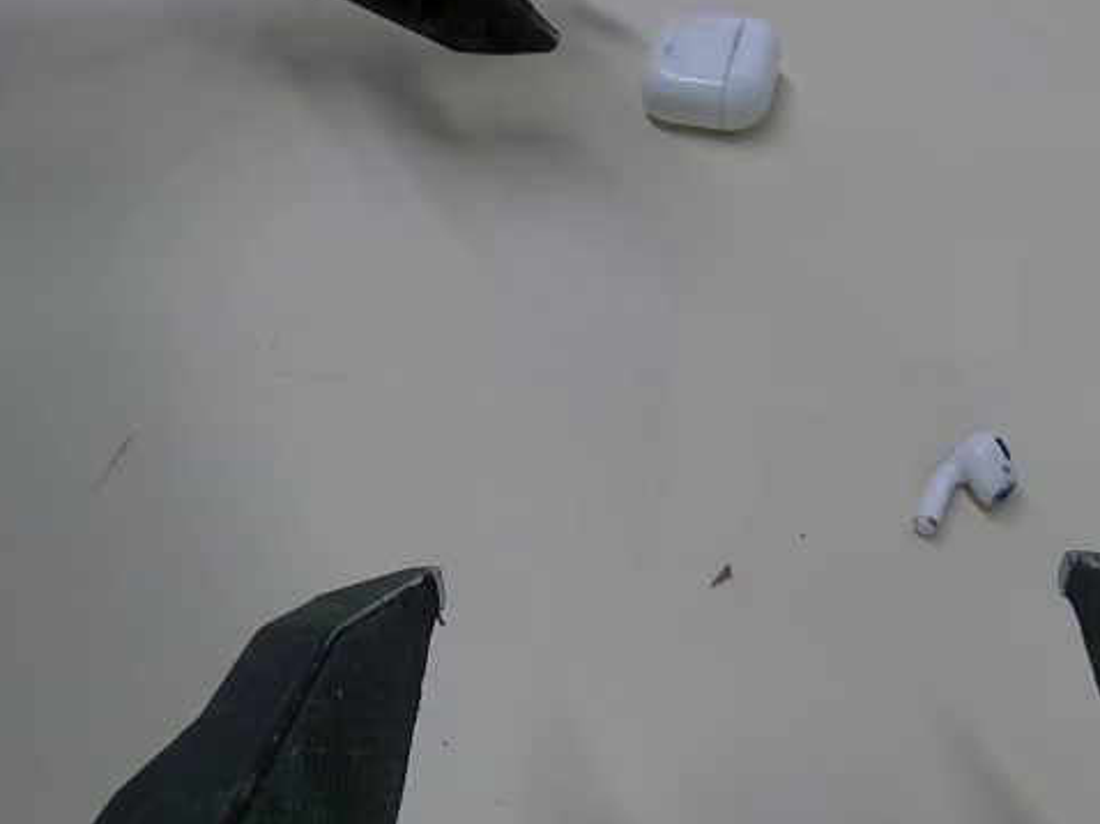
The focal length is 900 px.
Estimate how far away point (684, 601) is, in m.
0.196
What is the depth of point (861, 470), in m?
0.217
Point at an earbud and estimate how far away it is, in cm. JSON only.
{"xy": [979, 463], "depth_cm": 20.7}
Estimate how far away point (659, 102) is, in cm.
29.3
